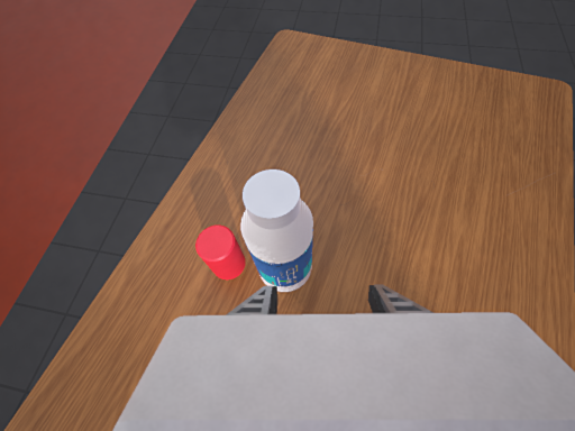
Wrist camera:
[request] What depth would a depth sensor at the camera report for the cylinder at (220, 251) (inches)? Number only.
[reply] 8.6
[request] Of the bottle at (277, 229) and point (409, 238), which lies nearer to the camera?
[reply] bottle at (277, 229)
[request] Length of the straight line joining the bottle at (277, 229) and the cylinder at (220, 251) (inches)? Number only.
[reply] 2.7
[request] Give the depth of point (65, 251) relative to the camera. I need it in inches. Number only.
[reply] 11.0
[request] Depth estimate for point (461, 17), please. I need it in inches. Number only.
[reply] 16.2
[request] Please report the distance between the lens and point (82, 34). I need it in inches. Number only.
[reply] 83.2
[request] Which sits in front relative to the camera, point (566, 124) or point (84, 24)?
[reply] point (566, 124)
